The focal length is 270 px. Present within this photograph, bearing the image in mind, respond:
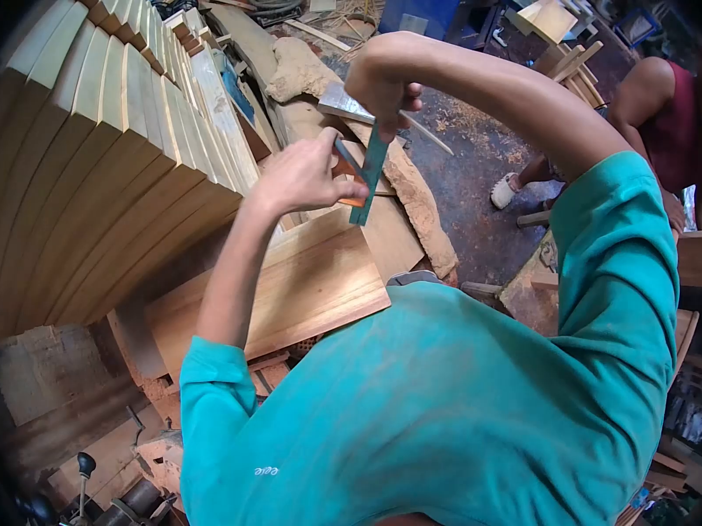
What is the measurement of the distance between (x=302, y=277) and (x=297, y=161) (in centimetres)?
25.3

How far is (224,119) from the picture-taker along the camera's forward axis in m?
0.520

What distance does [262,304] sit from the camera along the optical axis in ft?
1.552

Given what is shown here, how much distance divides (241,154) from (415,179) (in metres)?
0.779

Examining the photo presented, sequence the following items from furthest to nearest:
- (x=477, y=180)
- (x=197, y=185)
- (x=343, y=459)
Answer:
(x=477, y=180) → (x=197, y=185) → (x=343, y=459)

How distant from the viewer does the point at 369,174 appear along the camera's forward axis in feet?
1.123

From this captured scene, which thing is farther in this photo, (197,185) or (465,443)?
(197,185)

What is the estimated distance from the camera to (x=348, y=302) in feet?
1.559

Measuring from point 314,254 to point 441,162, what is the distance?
118.2cm

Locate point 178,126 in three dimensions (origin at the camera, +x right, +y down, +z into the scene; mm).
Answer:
(-233, -188, 277)

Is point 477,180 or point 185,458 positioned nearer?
point 185,458

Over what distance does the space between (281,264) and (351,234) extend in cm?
13.6

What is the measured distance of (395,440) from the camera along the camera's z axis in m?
0.207

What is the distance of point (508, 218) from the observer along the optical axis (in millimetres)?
1349

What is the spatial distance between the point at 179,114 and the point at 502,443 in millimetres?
530

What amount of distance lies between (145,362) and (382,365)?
0.602 metres

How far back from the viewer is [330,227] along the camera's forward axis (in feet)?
1.577

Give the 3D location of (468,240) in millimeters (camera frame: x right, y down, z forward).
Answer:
(627, -127, 1349)

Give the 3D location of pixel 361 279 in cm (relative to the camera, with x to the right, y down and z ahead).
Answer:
(1.9, 2.8, 47.3)

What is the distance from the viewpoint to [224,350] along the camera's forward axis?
0.286 m

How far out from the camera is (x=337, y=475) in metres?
0.180

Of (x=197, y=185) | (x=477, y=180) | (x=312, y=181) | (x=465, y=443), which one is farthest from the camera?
(x=477, y=180)
